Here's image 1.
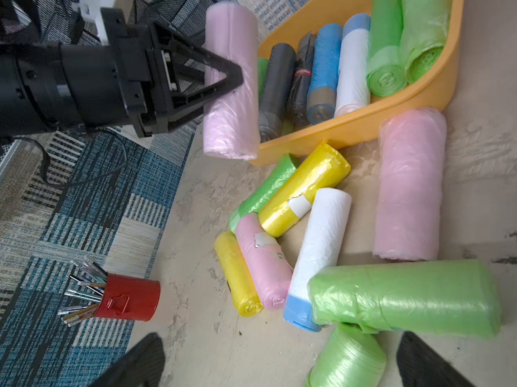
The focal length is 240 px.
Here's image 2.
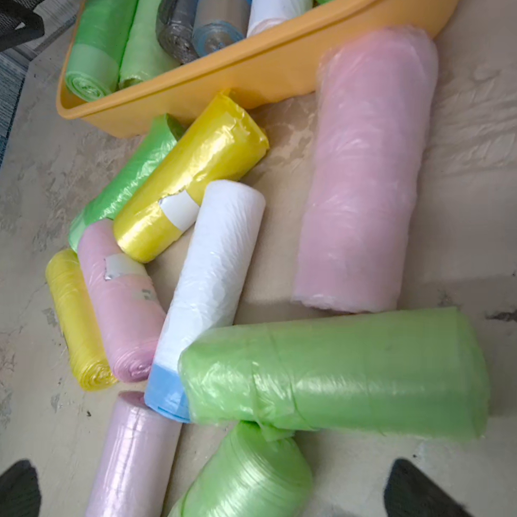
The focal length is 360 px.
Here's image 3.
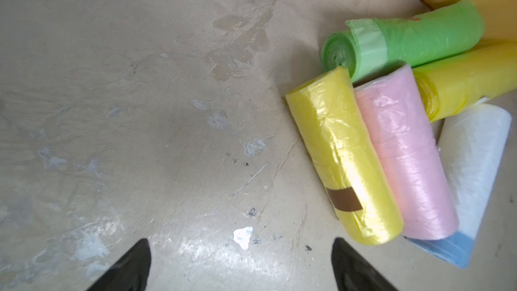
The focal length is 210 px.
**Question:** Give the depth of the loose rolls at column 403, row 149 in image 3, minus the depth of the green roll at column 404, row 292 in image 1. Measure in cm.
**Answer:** -2.9 centimeters

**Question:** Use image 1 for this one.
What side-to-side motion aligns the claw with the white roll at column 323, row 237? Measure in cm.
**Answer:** 4.7 centimeters right

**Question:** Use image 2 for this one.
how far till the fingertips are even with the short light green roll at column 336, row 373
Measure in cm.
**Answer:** 6.2 centimeters

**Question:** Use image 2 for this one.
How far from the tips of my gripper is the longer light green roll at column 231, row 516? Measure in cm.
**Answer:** 9.7 centimeters

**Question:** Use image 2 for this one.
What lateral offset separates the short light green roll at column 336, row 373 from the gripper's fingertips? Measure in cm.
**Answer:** 5.4 centimeters right

